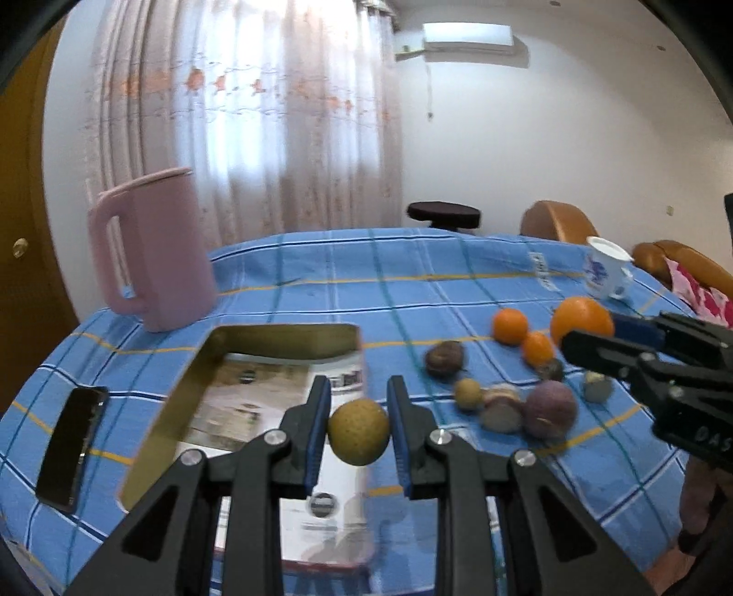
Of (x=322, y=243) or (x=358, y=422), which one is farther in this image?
(x=322, y=243)

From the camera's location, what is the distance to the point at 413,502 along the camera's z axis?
0.149 meters

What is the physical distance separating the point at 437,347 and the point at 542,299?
0.255m

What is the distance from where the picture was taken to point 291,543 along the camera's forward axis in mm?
124

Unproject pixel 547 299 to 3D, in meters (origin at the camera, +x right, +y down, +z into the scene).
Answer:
(0.306, -0.023, 0.380)

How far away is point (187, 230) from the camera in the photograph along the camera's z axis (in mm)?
311

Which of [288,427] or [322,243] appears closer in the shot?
[288,427]

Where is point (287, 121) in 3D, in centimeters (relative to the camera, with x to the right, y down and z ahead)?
(-35.9, -97.8, 115.0)

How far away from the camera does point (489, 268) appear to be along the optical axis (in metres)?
0.441

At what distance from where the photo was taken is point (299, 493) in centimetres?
6.6

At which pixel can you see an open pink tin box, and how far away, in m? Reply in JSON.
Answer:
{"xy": [274, 334], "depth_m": 0.258}

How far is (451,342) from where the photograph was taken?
0.833 ft

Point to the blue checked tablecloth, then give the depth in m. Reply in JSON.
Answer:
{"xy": [366, 274], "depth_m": 0.434}

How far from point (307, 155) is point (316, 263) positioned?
115.2 centimetres

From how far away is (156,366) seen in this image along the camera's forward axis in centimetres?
25.9

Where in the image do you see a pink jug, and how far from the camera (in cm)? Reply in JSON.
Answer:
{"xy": [155, 248], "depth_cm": 28.3}

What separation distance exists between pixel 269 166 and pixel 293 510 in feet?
4.424

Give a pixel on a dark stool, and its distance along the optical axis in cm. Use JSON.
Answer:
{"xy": [443, 215], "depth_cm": 195.7}

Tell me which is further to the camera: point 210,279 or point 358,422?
point 210,279

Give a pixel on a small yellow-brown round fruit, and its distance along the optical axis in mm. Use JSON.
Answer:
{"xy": [358, 438], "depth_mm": 95}

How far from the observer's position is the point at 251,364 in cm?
26.6

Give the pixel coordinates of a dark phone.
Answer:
(73, 449)

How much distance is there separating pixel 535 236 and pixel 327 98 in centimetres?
153.7
